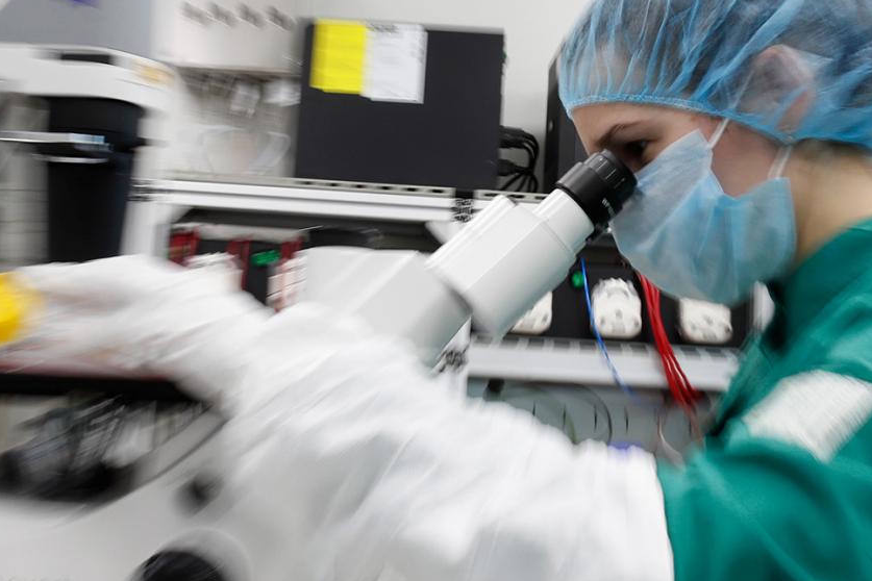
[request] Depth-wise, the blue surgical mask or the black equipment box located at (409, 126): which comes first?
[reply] blue surgical mask
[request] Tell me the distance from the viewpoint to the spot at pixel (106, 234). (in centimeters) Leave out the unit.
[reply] 61.0
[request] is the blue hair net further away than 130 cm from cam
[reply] No.
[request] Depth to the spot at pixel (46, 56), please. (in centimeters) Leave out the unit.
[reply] 57.0
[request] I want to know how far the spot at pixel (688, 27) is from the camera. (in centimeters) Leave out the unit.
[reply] 64.7
